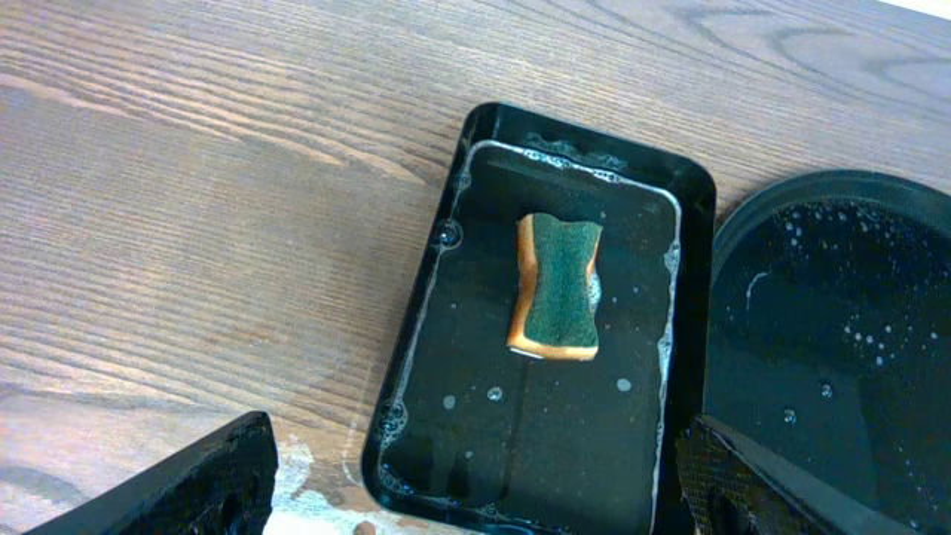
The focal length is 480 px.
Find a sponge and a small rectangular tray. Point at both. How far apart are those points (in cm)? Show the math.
Sponge: pixel (553, 333), depth ≈ 29.7 cm
Small rectangular tray: pixel (520, 443), depth ≈ 29.7 cm
Gap in the image plane ≈ 7.1 cm
Depth gap = 29.7 - 29.7 = 0.0 cm
Total distance = √(gap in the image plane² + depth gap²) = √(7.1² + 0.0²) = 7.1 cm
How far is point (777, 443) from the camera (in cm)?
32.0
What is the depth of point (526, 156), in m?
0.37
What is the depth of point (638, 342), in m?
0.33
